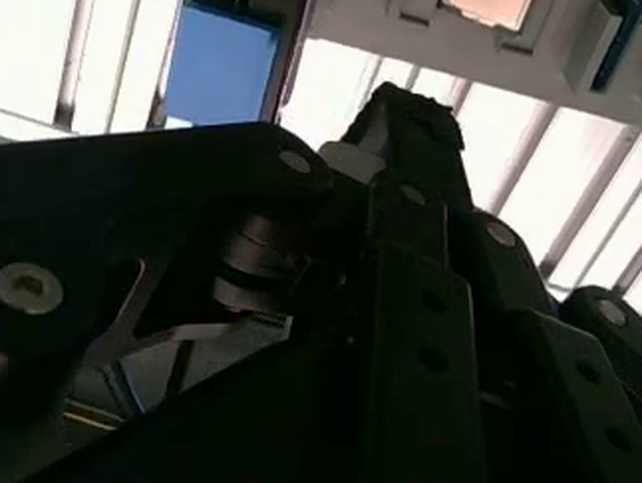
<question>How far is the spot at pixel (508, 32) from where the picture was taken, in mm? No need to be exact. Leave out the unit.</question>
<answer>303</answer>
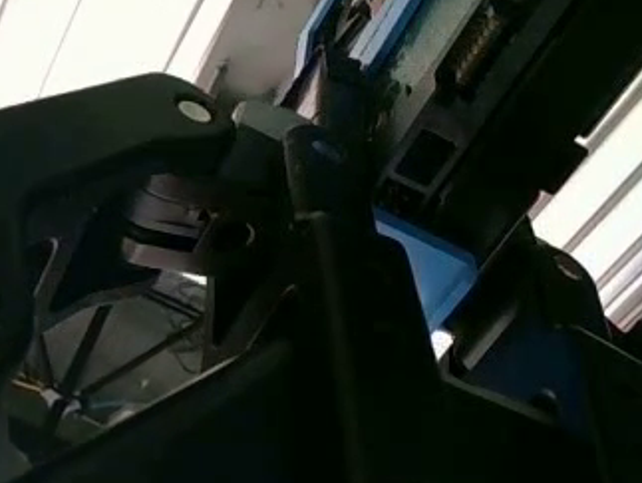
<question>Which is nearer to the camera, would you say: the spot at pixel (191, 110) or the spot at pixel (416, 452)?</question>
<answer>spot at pixel (416, 452)</answer>
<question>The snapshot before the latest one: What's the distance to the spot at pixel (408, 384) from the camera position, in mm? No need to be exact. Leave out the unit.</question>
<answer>80</answer>
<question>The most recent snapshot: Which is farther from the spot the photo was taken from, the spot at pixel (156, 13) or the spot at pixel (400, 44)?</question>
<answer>spot at pixel (156, 13)</answer>
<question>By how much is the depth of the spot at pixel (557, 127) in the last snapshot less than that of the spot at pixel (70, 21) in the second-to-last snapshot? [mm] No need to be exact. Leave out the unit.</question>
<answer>212</answer>
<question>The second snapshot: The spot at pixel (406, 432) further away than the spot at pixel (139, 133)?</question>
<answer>no</answer>
